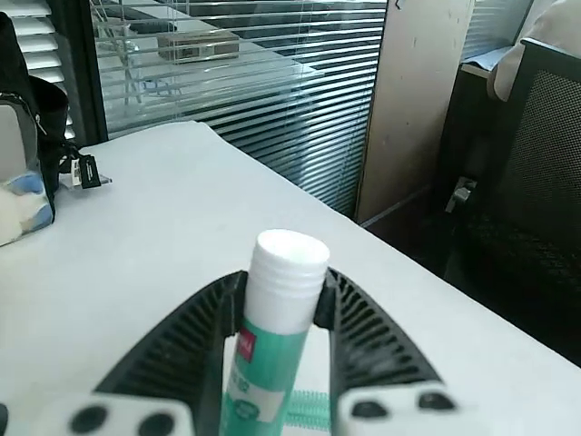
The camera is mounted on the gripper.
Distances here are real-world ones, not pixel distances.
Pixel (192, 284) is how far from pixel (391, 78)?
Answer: 32.8 inches.
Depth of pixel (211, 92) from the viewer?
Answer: 31.0 inches.
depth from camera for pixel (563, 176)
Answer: 26.5 inches.
